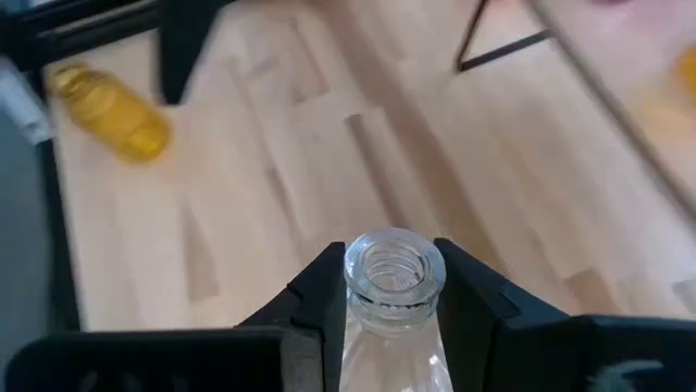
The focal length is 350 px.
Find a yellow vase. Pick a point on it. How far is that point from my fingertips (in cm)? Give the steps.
Where the fingertips would meet: at (389, 257), depth ≈ 10.9 cm
Yellow vase: at (107, 109), depth ≈ 32.5 cm
Ahead = object depth − fingertip depth = 32.5 − 10.9 = 21.6 cm
Right of the fingertips ≈ -24.1 cm
Down from the fingertips ≈ -10.0 cm
Straight-line distance = √(ahead² + right² + down²) = √(21.6² + (-24.1)² + (-10.0)²) = 33.9 cm
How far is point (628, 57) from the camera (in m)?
0.246
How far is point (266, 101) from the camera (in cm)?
41.5
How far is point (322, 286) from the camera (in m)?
0.074
